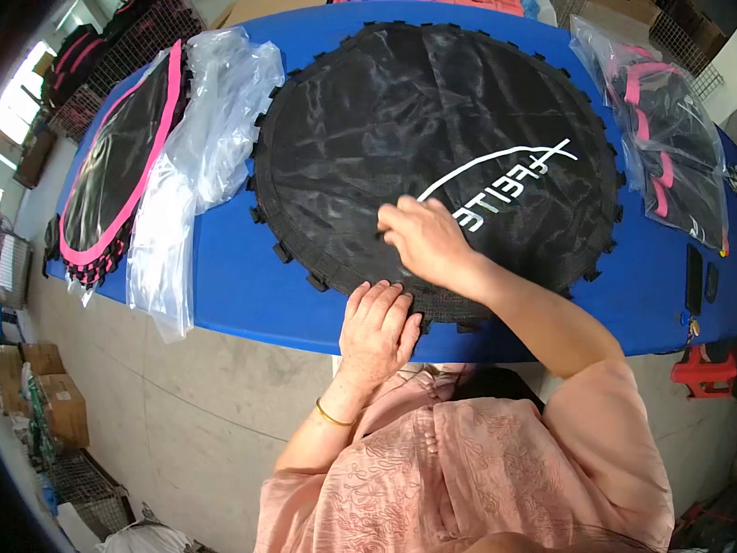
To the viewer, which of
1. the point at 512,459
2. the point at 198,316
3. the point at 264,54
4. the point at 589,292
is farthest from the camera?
the point at 264,54

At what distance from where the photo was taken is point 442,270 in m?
0.33

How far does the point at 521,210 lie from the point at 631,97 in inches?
17.83

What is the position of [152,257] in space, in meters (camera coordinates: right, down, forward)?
(-0.448, -0.037, 0.457)

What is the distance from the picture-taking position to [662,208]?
0.32 meters

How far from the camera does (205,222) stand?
45.8cm

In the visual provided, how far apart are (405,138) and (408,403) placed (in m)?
0.43

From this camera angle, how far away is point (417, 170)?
0.43 m

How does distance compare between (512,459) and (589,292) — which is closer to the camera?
(512,459)

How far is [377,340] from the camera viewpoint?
348mm

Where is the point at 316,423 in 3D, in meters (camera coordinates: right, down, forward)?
(-0.079, 0.212, 0.367)

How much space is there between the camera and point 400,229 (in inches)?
13.50

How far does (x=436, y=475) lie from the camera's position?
8.80 inches

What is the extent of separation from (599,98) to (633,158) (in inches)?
7.51

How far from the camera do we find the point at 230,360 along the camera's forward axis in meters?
1.11

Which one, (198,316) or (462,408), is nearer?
(462,408)

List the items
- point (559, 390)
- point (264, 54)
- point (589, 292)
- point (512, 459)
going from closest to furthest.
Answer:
point (512, 459), point (559, 390), point (589, 292), point (264, 54)

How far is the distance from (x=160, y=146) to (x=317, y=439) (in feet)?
2.16

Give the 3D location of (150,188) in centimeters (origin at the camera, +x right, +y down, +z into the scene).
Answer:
(-44.6, -17.3, 42.6)

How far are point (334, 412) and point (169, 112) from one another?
2.301 ft

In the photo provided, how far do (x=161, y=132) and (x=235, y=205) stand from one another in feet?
1.03

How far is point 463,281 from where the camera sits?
0.32 m
